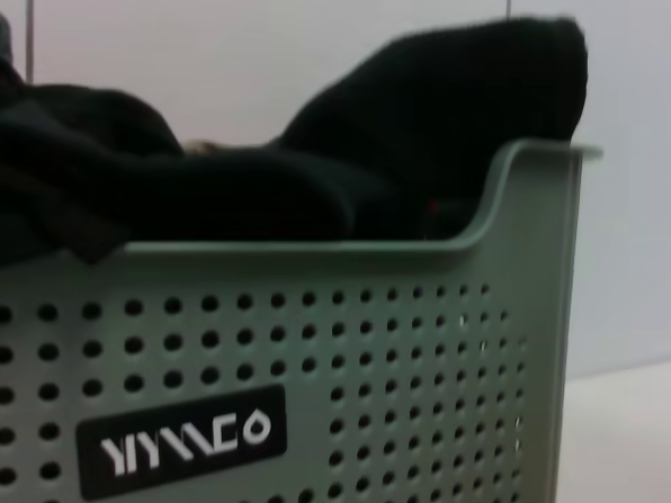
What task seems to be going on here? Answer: Handling laundry or storing fabric items
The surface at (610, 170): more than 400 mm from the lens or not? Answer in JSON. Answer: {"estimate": true}
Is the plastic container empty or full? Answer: It is full, with dark material piled above its front edge.
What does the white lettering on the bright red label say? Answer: The label is black rather than red, and its stylised white lettering looks something like "YIYMC", followed by a drop shape.
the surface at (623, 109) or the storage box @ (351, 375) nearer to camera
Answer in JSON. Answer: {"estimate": "storage box @ (351, 375)"}
